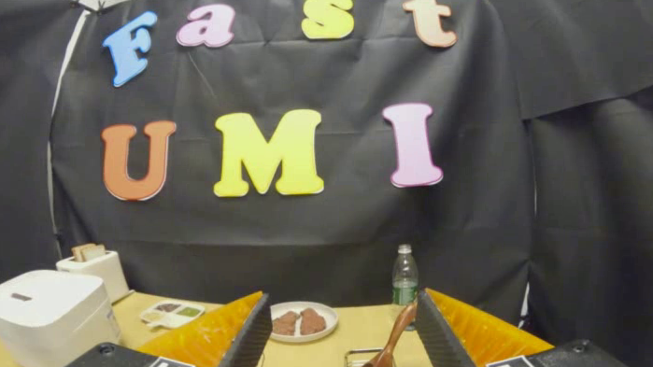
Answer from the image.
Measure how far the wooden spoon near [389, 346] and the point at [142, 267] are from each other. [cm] Approximately 87.7 centimetres
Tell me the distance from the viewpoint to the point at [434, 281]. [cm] Approximately 91.1 centimetres
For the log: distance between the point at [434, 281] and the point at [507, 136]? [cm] Approximately 63.4 centimetres
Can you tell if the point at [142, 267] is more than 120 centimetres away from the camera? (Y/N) N
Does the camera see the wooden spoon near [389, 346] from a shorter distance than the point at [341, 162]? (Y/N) Y
